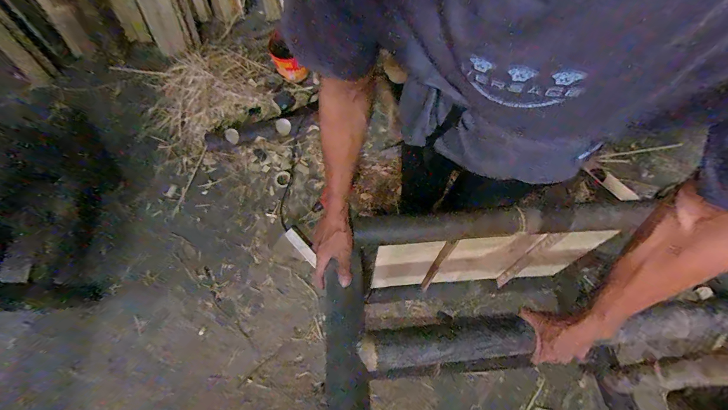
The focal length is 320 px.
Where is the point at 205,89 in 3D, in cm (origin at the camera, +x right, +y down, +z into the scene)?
(-63.7, -46.4, 128.0)

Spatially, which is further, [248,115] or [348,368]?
[248,115]

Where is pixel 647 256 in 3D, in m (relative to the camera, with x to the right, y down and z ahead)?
(0.318, 0.058, 0.356)

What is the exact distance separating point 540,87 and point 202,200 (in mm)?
1271

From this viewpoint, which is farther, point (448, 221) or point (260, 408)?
point (260, 408)

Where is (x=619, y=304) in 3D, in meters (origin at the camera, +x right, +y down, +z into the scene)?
(0.312, 0.122, 0.389)

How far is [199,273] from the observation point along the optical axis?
1.179m

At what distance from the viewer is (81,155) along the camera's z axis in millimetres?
1087

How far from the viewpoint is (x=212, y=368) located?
109.6 cm

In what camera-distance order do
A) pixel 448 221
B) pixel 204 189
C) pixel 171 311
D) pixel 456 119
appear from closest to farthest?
pixel 456 119, pixel 448 221, pixel 171 311, pixel 204 189

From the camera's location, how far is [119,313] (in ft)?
3.580

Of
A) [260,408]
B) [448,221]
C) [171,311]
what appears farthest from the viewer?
[171,311]

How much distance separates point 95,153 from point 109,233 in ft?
0.950

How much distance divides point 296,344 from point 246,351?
0.587ft

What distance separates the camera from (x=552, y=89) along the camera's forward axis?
0.254 m

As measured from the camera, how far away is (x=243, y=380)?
108.6cm

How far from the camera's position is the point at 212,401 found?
3.464 ft

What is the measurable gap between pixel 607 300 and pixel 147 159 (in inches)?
60.03

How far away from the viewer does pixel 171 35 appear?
1.289 meters

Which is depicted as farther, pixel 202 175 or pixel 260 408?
pixel 202 175

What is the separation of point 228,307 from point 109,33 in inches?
38.60

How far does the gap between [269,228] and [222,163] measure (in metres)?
0.333

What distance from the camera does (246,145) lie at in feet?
4.245
